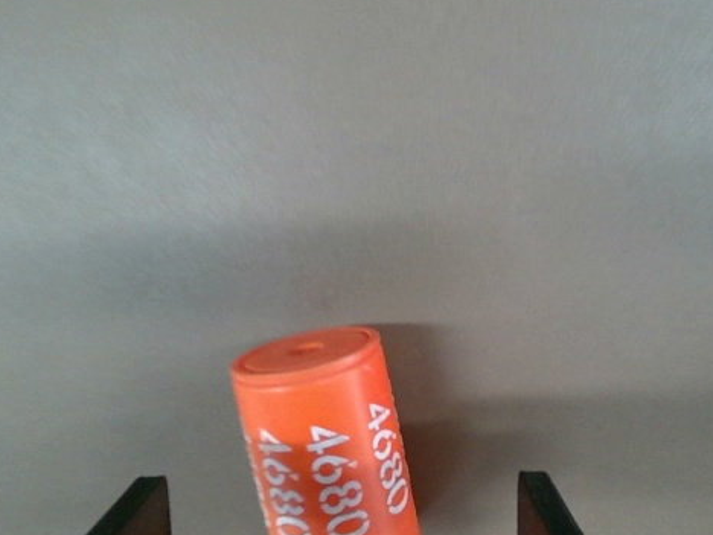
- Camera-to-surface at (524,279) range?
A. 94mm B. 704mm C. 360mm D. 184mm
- D.
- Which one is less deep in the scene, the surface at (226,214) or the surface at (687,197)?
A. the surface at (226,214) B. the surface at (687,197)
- B.
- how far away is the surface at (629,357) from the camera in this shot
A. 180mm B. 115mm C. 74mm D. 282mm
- A.
